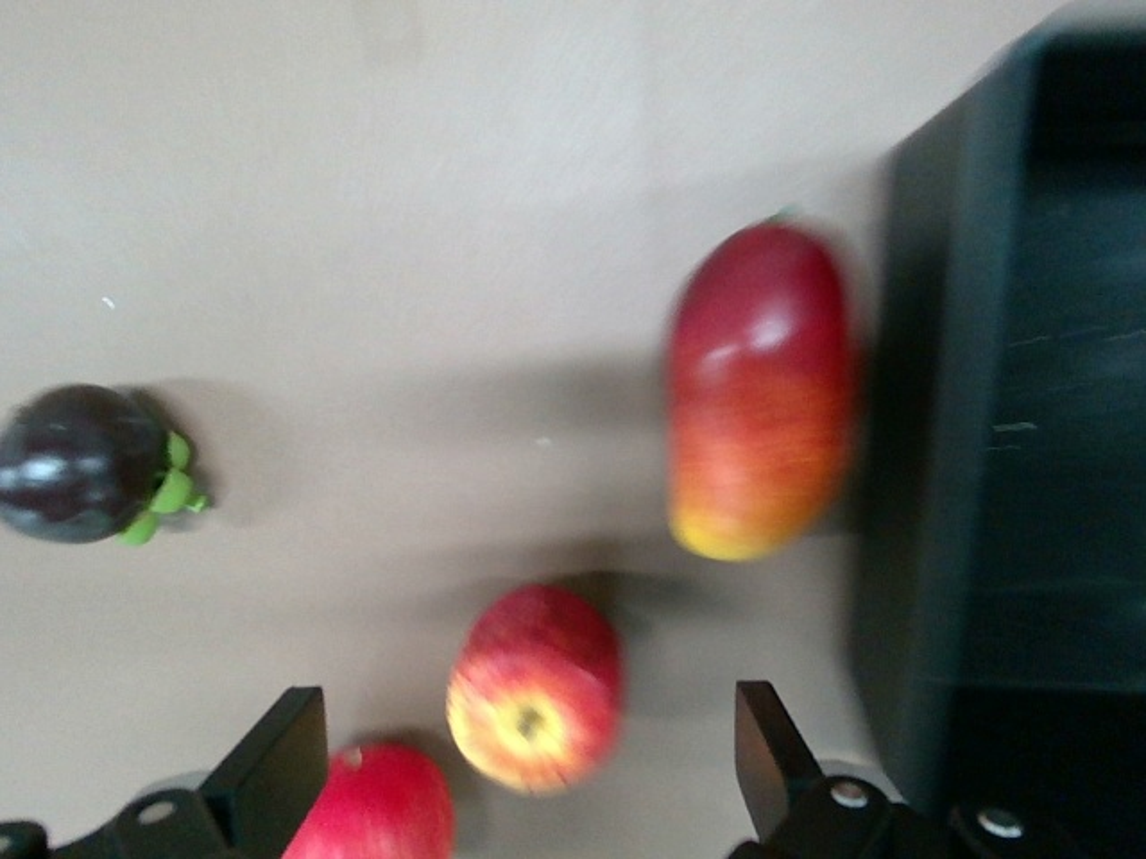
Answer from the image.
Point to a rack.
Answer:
I can't answer that: there isn't a rack in the photo.
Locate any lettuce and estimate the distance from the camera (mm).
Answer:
This photo doesn't show any lettuce.
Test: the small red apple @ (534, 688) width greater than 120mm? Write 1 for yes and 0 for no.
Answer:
0
